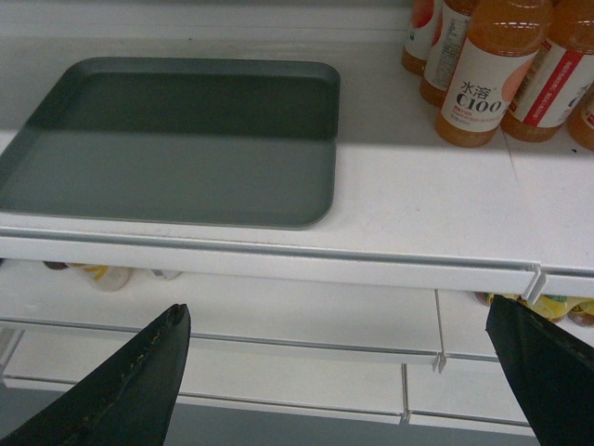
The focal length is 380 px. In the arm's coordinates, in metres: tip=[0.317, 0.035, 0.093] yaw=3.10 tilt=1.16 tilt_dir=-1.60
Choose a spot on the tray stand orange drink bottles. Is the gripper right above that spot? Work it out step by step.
Tray stand orange drink bottles: pixel (484, 70)
Where the gripper would land: (325, 425)
Error right in the picture ≈ 0.142 m
Error up in the picture ≈ 0.265 m
Picture right, in the arm's axes = (cos(yaw), sin(yaw)) = (cos(3.10), sin(3.10)) = (-0.999, 0.042)
Picture up, in the arm's axes = (-sin(yaw), cos(yaw)) = (-0.042, -0.999)
Move = error right × picture right + error up × picture up = 0.142 × (-0.999, 0.042) + 0.265 × (-0.042, -0.999) = (-0.153, -0.259) m
New position = tip + move = (0.317, 0.035) + (-0.153, -0.259) = (0.164, -0.224) m
Length of the move = √((-0.153)² + (-0.259)²) = 0.301 m
Lined up (within 0.02 m)? 0.301 ≥ 0.02, so no
